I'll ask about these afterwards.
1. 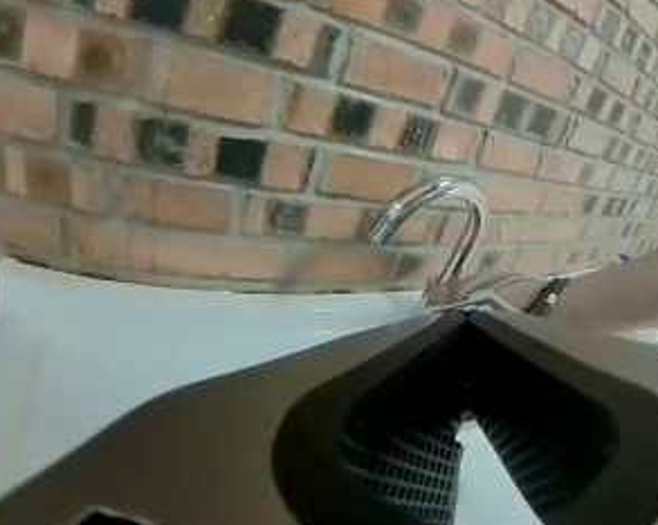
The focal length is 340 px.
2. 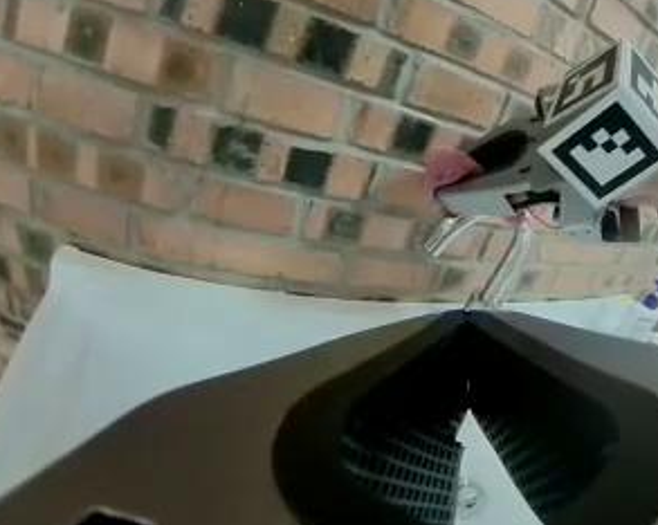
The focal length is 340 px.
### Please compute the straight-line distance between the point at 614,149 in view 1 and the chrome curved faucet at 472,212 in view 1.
about 15.4 inches

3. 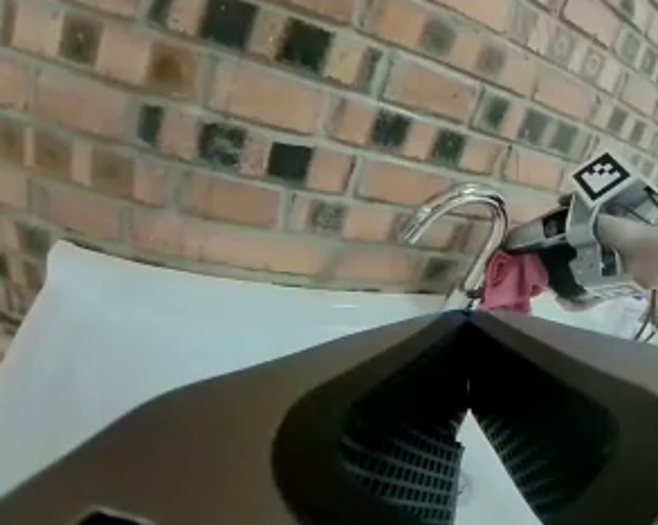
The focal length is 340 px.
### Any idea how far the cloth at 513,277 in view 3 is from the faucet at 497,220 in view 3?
about 3.0 inches

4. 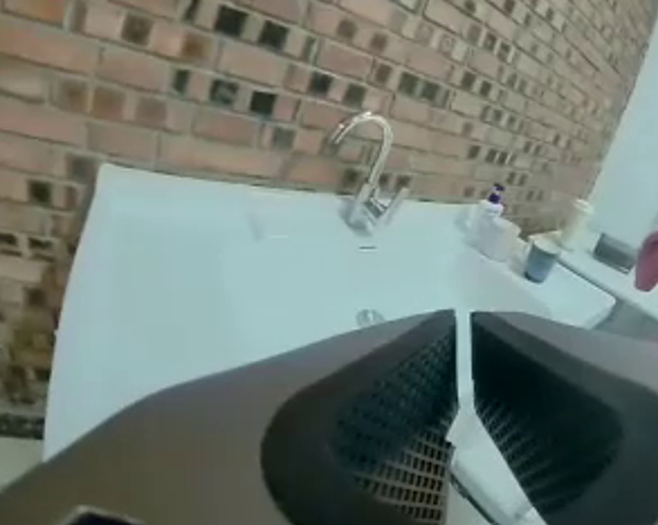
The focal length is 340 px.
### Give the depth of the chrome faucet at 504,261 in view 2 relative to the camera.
about 15.1 inches

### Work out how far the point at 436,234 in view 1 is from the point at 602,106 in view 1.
about 13.8 inches

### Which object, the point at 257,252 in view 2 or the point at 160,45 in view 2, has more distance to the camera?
the point at 257,252 in view 2

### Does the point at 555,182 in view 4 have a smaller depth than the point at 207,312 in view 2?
no

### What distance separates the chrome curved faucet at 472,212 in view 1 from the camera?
about 13.6 inches

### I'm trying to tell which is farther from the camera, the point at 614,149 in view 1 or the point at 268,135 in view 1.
the point at 614,149 in view 1

